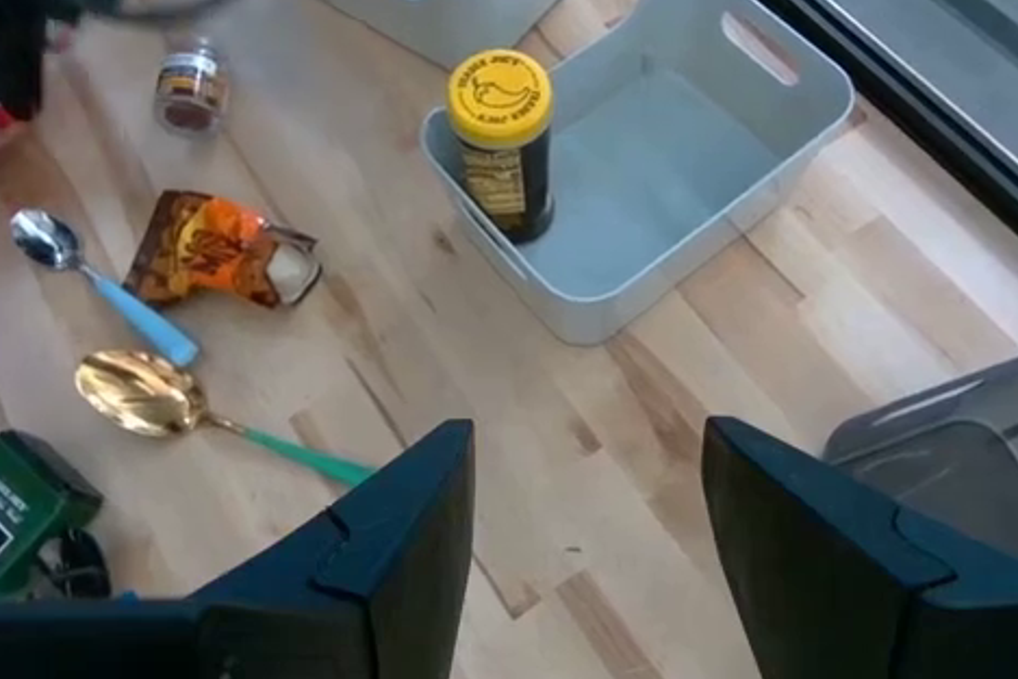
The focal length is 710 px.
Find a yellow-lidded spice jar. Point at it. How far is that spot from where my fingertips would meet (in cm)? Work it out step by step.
Where the fingertips would meet: pixel (605, 456), depth ≈ 10.9 cm
Yellow-lidded spice jar: pixel (500, 81), depth ≈ 32.8 cm
Forward = object depth − fingertip depth = 32.8 − 10.9 = 21.9 cm
Right of the fingertips ≈ -2.8 cm
Down from the fingertips ≈ -13.7 cm
Distance = √(forward² + right² + down²) = √(21.9² + (-2.8)² + (-13.7)²) = 26.0 cm
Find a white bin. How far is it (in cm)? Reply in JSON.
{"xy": [686, 137], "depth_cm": 44.1}
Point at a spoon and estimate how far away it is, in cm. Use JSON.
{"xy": [46, 239], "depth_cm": 42.0}
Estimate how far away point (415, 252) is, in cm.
42.3
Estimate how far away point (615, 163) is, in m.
0.44
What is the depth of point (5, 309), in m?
0.42
